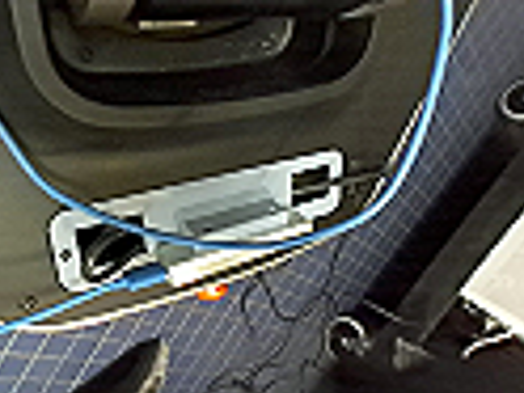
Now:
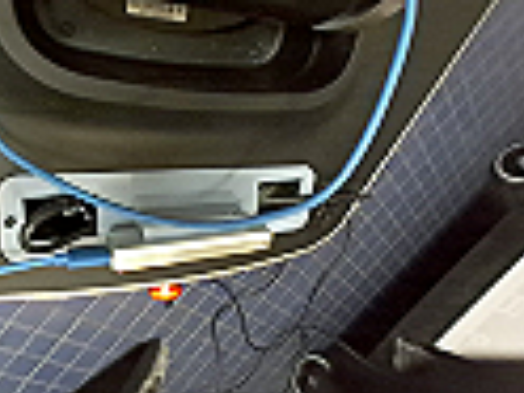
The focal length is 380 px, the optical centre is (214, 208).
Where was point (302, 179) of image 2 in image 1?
[331, 163]
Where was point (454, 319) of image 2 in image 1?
[475, 265]
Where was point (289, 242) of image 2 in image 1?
[326, 226]
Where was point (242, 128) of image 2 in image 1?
[270, 126]
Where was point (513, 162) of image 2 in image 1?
[518, 99]
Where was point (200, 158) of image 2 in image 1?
[233, 162]
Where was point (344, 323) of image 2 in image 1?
[367, 282]
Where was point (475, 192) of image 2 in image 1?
[483, 134]
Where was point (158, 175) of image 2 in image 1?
[196, 185]
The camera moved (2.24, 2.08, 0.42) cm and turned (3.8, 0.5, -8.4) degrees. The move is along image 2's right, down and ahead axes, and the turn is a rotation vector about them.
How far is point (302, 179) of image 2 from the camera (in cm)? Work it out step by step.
Match in image 1: (331, 163)
Lens distortion: small
Without the rotation = (331, 163) rotated by (-3.8, -0.5, 8.4) degrees = (330, 206)
Disparity in x = 330 - 302 = 28 px
Pixels from centre = 330 - 214 = 116 px
Depth = (focal length × move right - pixels from centre × move ahead) / disparity = (380 × 2.24 - 116 × 0.42) / 28 = (851.2 - 48.72) / 28 = 802.48 / 28 = 28.7 cm
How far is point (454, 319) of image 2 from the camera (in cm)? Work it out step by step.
Match in image 1: (475, 265)
Lens distortion: small
Without the rotation = (475, 265) rotated by (-3.8, -0.5, 8.4) degrees = (461, 328)
Disparity in y = 328 - 319 = 9 px, too small to triangulate
Estimated depth ≈ 83.1 cm
